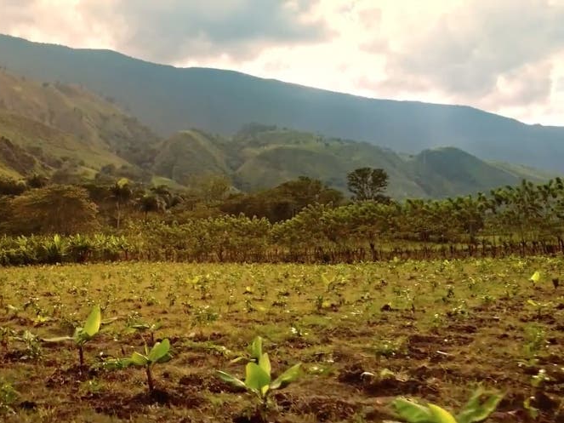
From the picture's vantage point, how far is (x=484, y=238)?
5013 centimetres

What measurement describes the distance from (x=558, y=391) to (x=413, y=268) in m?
20.9

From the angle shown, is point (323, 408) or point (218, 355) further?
point (218, 355)

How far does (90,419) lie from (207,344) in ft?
12.5

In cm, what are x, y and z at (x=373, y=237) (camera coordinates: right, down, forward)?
(915, 257, 4827)

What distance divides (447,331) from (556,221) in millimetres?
37446

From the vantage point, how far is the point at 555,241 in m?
49.6

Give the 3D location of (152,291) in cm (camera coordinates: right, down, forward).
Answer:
(-527, 328, 2012)

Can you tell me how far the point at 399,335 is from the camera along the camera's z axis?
10745 mm

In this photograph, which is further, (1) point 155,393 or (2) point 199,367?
(2) point 199,367

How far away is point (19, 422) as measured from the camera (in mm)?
6586

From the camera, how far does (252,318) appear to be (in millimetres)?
13444

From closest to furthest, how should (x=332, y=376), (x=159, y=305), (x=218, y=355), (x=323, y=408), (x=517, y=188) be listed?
(x=323, y=408), (x=332, y=376), (x=218, y=355), (x=159, y=305), (x=517, y=188)

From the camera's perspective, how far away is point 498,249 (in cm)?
4755

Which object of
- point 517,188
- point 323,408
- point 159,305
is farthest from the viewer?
point 517,188

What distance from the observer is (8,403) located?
724 centimetres

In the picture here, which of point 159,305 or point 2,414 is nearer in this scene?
point 2,414

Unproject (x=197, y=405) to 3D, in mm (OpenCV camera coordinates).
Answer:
(-1204, 2786, 7030)

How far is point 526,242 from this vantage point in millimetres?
49489

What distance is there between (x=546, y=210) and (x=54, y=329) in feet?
137

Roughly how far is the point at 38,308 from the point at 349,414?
1149cm

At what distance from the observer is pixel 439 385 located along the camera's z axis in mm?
7361

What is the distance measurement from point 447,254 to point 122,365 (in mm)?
44824
